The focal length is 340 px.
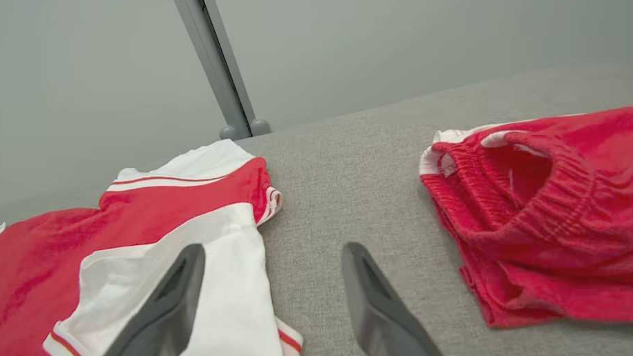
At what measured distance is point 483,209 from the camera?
0.609 feet

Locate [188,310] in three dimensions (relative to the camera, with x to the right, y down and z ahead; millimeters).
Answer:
(-32, 33, 79)

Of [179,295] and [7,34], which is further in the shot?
[7,34]

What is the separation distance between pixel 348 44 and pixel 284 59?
11.3cm

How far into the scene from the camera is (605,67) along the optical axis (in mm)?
344

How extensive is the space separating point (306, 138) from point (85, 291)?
244 millimetres

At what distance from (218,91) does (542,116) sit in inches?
21.41

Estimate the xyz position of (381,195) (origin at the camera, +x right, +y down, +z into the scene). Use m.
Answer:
(0.044, 0.013, 0.244)

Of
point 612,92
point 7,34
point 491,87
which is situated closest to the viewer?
point 612,92

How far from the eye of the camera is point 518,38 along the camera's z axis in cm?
64.7

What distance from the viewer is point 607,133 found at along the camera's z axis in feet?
0.699

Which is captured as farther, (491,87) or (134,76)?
(134,76)

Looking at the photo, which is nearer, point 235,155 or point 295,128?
point 235,155

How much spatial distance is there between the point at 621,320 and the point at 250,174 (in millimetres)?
230

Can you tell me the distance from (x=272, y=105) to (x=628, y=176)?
23.39 inches

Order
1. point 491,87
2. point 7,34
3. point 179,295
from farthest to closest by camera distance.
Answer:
point 7,34
point 491,87
point 179,295

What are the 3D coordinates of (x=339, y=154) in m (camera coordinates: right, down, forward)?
(0.019, -0.020, 0.306)

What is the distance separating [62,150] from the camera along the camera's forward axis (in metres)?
0.718

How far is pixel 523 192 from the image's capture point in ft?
0.600

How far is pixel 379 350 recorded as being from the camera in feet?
0.253

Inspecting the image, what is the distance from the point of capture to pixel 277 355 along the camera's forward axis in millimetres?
144

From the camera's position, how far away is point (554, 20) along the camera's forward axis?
2.086 feet

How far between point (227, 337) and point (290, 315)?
37mm
